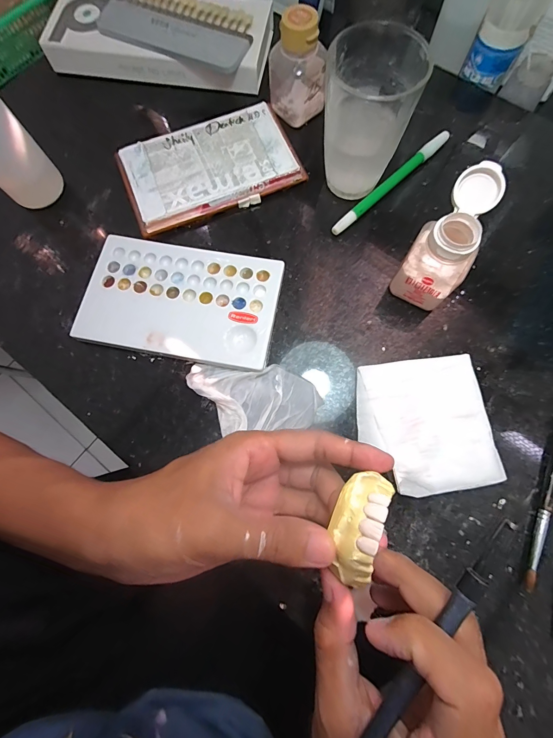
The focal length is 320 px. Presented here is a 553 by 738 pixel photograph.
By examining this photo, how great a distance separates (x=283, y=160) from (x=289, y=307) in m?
0.135

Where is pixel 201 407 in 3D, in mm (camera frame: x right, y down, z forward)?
(-57, 30, 248)

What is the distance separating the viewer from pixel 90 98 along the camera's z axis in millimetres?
325

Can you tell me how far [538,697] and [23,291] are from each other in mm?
464

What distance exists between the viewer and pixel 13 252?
0.931ft

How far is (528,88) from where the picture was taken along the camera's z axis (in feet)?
1.017

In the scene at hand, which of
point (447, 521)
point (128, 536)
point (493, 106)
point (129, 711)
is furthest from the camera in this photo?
point (493, 106)

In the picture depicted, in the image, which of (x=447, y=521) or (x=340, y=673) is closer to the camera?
(x=340, y=673)

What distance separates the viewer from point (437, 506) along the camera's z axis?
0.738ft

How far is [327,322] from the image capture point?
0.262 metres

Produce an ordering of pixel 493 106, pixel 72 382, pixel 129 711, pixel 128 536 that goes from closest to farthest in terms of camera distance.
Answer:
1. pixel 128 536
2. pixel 72 382
3. pixel 129 711
4. pixel 493 106

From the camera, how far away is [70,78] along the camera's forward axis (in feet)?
1.097

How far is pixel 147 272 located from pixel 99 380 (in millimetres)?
95

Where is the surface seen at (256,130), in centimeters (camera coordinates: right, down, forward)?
(-1.8, -21.6, 29.5)

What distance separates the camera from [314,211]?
0.940 ft

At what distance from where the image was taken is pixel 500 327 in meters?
0.256

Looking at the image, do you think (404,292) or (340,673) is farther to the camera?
(404,292)

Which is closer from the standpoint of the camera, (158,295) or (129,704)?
(158,295)

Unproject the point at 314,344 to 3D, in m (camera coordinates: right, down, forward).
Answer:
(0.030, -0.020, 0.258)

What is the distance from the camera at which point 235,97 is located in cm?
32.5

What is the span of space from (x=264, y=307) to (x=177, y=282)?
0.246 feet

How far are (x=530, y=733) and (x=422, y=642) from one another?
15.9cm

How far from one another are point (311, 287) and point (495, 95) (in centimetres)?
29.4
